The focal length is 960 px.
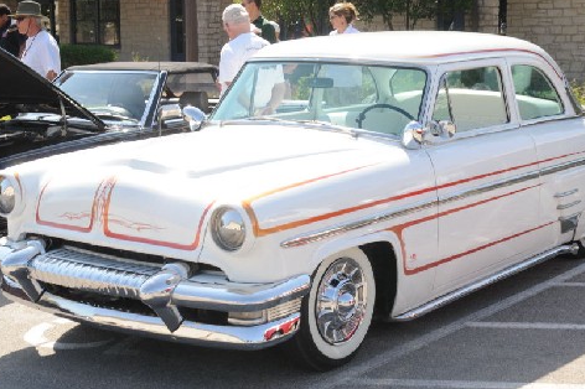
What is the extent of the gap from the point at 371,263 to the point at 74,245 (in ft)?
5.07

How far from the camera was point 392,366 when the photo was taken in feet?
16.4

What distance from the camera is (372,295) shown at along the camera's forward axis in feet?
16.4

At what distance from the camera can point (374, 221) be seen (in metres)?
4.83

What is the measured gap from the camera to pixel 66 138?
7.37 m

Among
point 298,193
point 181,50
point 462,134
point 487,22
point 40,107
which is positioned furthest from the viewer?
point 181,50

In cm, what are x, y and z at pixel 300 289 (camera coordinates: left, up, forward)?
(-4, -43, 440)

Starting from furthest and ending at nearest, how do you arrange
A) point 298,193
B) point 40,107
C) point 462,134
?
point 40,107 > point 462,134 > point 298,193

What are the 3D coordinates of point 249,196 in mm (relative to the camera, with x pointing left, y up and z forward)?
(194, -8, 4381)

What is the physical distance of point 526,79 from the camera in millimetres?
6387

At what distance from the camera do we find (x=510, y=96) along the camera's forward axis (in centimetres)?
614

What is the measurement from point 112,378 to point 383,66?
2.35 metres

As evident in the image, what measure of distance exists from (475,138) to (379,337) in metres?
1.32

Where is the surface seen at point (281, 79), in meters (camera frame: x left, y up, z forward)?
(0.07, 0.71, 5.97)

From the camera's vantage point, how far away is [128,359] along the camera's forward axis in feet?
16.9

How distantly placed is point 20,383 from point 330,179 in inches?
72.8

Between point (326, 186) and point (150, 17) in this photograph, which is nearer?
point (326, 186)

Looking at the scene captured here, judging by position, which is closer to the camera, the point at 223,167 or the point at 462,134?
the point at 223,167

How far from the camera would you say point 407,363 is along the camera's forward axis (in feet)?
16.6

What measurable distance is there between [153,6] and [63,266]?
2170cm

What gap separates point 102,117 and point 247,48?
1.38 metres

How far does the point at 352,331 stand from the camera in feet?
16.1

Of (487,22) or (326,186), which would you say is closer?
(326,186)
